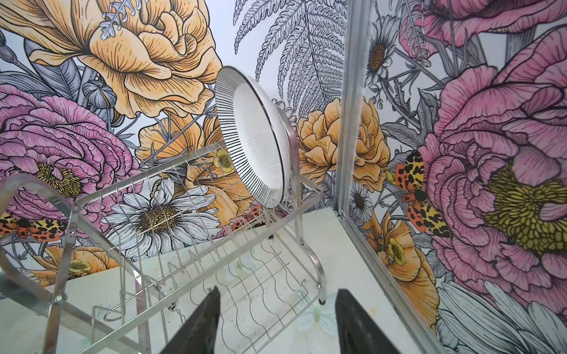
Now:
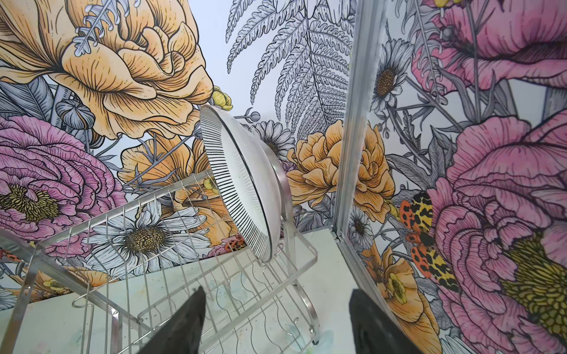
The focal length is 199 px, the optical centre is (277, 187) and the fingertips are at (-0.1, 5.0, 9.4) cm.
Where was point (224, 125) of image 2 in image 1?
[242, 77]
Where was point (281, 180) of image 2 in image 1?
[289, 135]
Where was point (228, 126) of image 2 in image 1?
[245, 76]
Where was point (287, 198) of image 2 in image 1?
[294, 153]
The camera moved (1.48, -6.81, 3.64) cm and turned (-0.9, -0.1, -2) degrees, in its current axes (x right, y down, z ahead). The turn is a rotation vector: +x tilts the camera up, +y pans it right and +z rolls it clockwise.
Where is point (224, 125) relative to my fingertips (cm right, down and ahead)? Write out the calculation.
Same point in image 1: (242, 77)
Lens distortion: small
Without the rotation = (242, 77) rotated by (0.9, 0.1, 2) degrees = (246, 72)
Shift in y = 72 - 125 = -53 px
Pixels from centre = 72 - 187 = -115 px
Depth = (focal length * move down - pixels from centre * move ahead) / shift = (199 * (-6.81) - (-115) * 3.64) / (-53) = (-1355.19 - (-418.6)) / (-53) = -936.59 / (-53) = 17.7 cm
Right of the camera ~ -4.8 cm
Down from the camera ~ -5.2 cm
Offset = (right, down, depth) - fingertips = (-4.8, -5.2, 17.7) - (-0.1, 5.0, 9.4) = (-4.7, -10.2, 8.3) cm
Between the fingers? no
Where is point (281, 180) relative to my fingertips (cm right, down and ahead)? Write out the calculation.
Same point in image 1: (289, 135)
Lens distortion: small
Without the rotation = (289, 135) rotated by (0.9, 0.1, 2) degrees = (291, 132)
Shift in y = 132 - 180 = -48 px
Pixels from centre = 132 - 187 = -55 px
Depth = (focal length * move down - pixels from centre * move ahead) / shift = (199 * (-6.81) - (-55) * 3.64) / (-48) = (-1355.19 - (-200.2)) / (-48) = -1154.99 / (-48) = 24.1 cm
Right of the camera ~ 0.4 cm
Down from the camera ~ -0.7 cm
Offset = (right, down, depth) - fingertips = (0.4, -0.7, 24.1) - (-0.1, 5.0, 9.4) = (0.5, -5.7, 14.7) cm
Between the fingers? no
